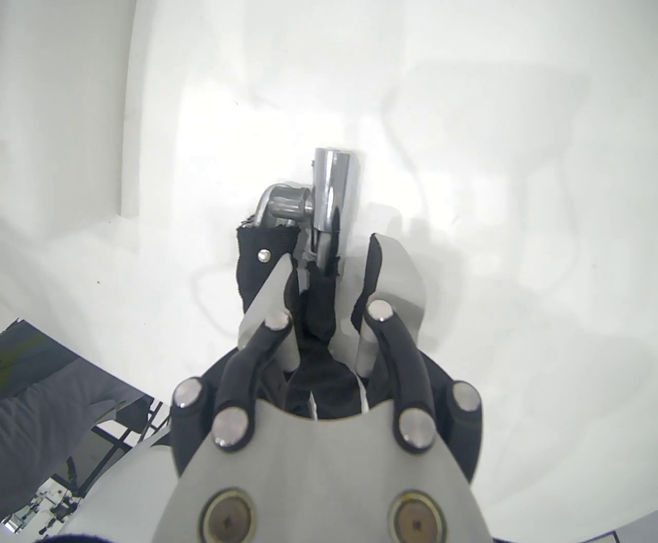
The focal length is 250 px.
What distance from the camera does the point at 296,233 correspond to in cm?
11.6

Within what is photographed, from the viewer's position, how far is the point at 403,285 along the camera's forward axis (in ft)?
0.301

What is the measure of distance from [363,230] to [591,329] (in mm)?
130

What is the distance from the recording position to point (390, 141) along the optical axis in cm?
10.7

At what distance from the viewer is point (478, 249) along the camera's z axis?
0.118 metres

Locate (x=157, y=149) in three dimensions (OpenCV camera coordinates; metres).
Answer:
(-0.096, -0.062, 0.133)

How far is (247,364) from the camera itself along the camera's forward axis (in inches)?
2.83

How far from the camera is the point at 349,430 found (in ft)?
0.194

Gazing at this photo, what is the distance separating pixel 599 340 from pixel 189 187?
240mm

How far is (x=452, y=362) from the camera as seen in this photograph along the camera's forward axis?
5.87 inches

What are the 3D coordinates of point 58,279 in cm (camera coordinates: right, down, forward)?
(-24.9, 1.7, 21.0)

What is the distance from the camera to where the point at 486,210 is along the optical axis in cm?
10.9

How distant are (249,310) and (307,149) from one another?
0.254 ft

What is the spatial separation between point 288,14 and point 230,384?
13.8cm

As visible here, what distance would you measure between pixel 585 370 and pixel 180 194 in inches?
10.03

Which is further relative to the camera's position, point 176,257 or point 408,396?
point 176,257

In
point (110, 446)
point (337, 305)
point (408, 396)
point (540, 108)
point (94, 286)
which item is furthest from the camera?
point (110, 446)

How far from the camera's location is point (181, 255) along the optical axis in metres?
0.163

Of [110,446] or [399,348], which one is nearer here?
[399,348]

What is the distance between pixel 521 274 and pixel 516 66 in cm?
8.9

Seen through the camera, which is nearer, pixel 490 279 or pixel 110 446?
pixel 490 279

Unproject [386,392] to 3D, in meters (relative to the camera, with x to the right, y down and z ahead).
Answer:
(0.016, 0.037, 0.069)

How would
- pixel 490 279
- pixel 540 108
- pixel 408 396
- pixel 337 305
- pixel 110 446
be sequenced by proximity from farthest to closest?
pixel 110 446
pixel 337 305
pixel 490 279
pixel 540 108
pixel 408 396
